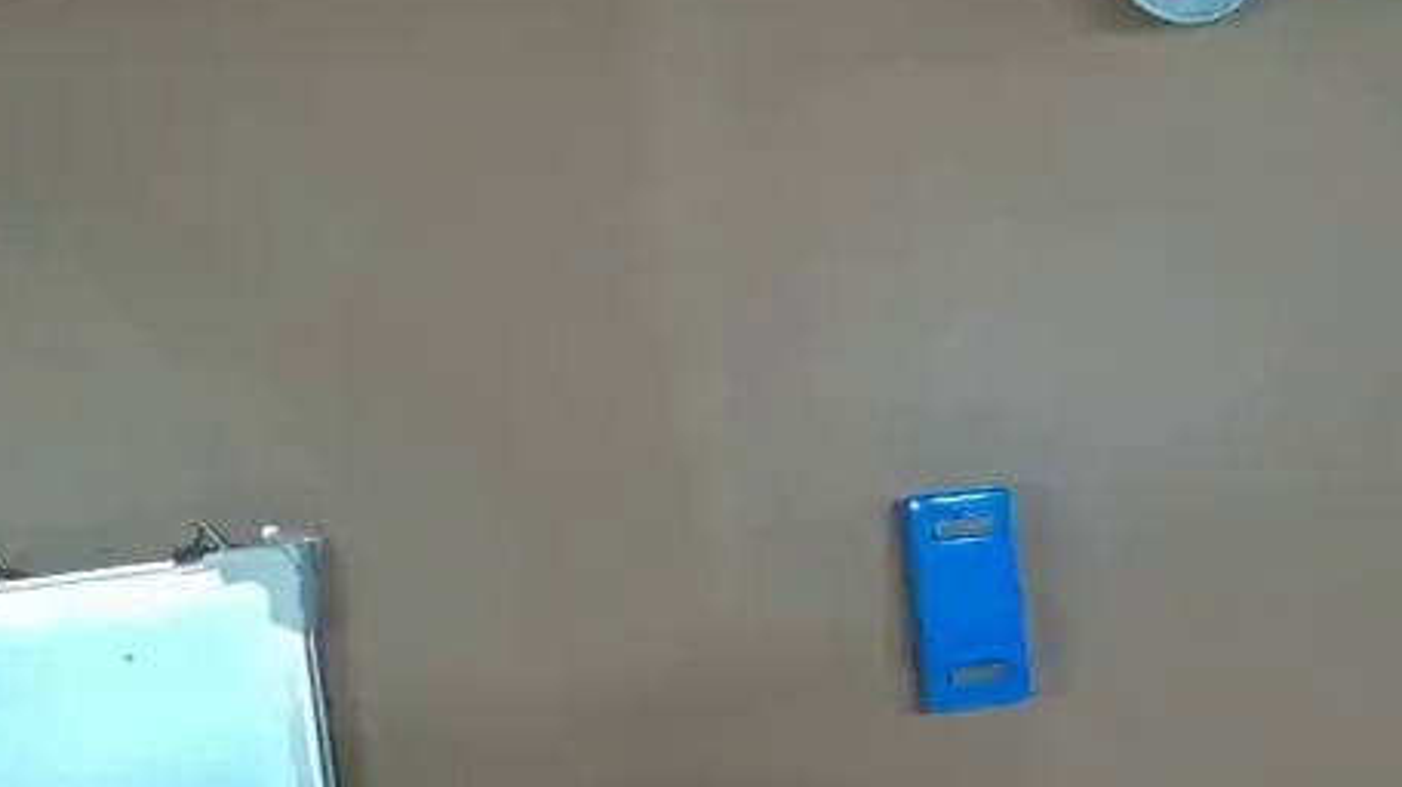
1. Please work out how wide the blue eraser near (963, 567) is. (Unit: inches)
The blue eraser near (963, 567): about 2.1 in.
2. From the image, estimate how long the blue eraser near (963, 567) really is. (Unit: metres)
About 0.107 m, I think.
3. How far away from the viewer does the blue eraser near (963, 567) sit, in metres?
0.590 m from the camera.
